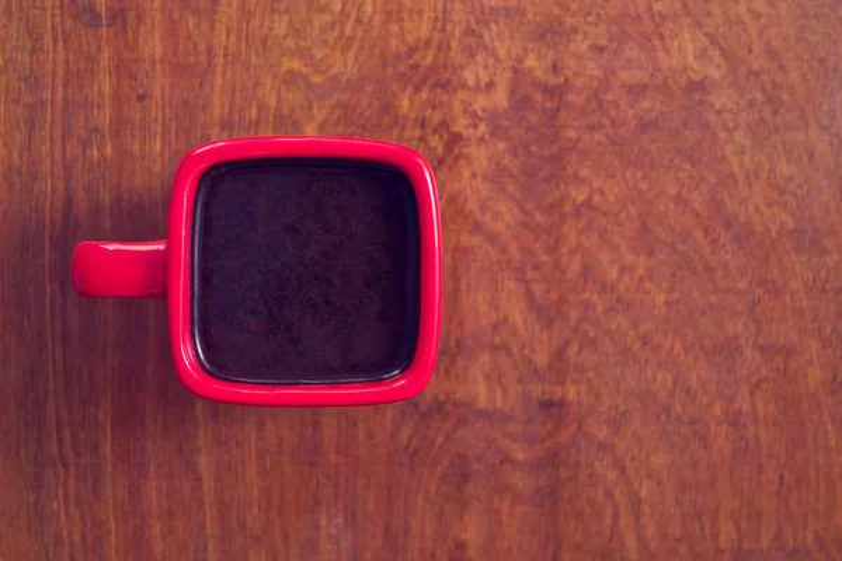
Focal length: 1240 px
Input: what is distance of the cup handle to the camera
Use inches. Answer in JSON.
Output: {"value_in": 15.4}
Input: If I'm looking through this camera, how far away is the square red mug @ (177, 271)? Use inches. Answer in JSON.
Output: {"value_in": 15.1}
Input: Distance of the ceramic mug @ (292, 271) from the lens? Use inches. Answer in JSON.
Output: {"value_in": 15.6}
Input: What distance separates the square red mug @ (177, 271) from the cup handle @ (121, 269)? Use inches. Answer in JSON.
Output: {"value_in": 0.8}
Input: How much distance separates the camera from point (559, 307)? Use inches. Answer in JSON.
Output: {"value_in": 17.2}
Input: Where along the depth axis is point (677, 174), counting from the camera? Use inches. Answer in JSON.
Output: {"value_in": 17.1}
